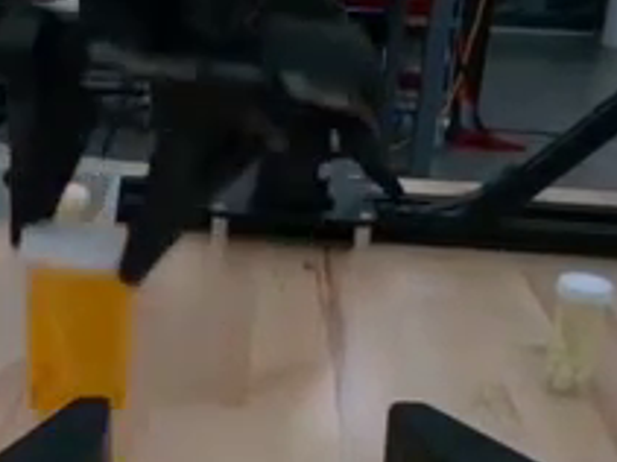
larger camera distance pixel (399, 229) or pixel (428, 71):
pixel (428, 71)
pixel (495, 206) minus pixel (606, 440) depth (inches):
10
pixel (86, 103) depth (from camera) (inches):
14
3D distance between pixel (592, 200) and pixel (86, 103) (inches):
24
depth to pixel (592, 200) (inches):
34
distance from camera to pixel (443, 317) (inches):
24
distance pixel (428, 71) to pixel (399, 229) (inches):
77
